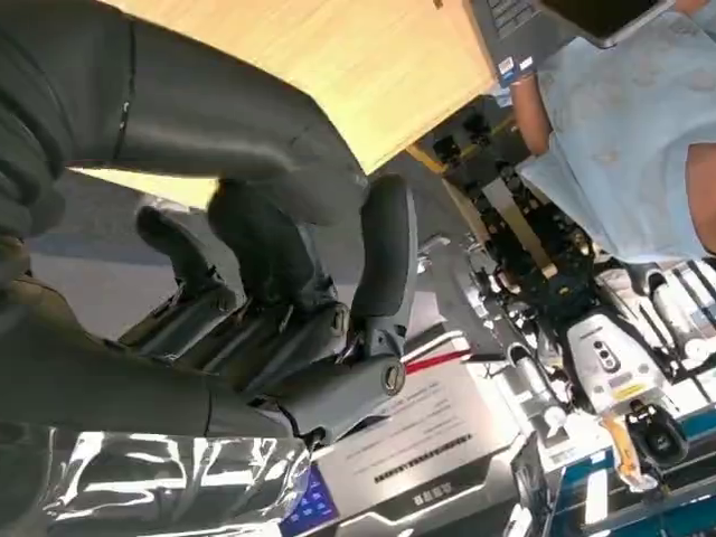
The surface at 530,446 appears at a camera distance of 495 cm.
The straight-line distance between the surface at 448,148 and the surface at 502,317 is 81 cm.
The surface at 694,160 lies at roughly 80 cm from the camera.
